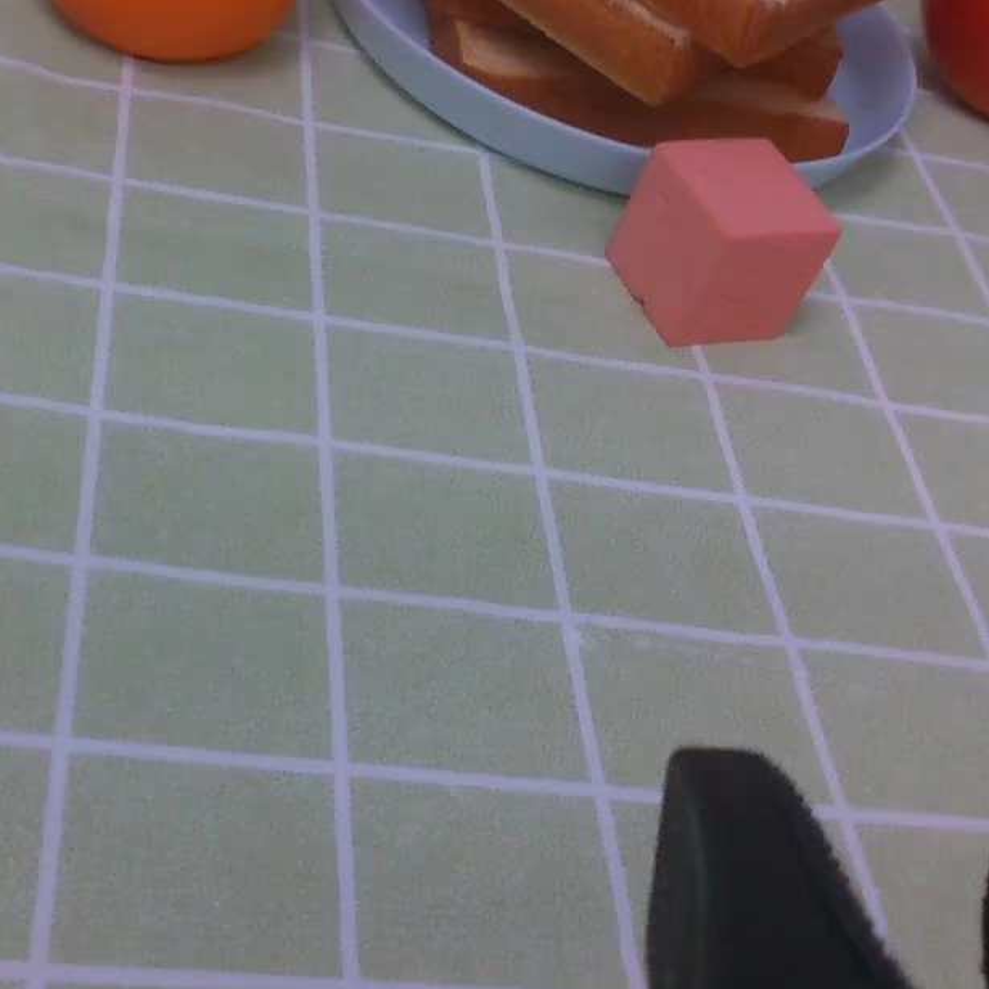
Input: Cutting the print down the middle and keeping only the left piece, would you still have most of the toast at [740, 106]?
Output: no
Input: Stitching this image onto the left end of a panorama, would the toast sit nearer the stitch line than the far edge?
Output: yes
